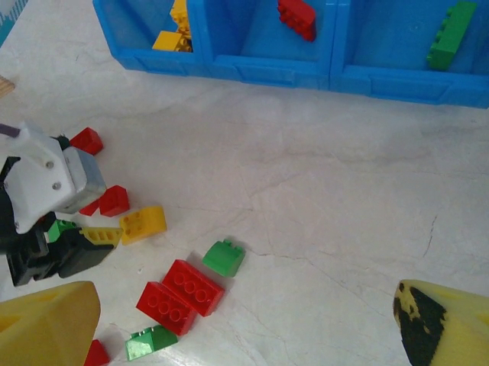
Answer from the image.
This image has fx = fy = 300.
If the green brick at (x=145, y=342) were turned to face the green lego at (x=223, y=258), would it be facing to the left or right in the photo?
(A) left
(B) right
B
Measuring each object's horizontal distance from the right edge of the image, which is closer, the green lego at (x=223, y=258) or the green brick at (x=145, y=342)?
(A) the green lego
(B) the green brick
A
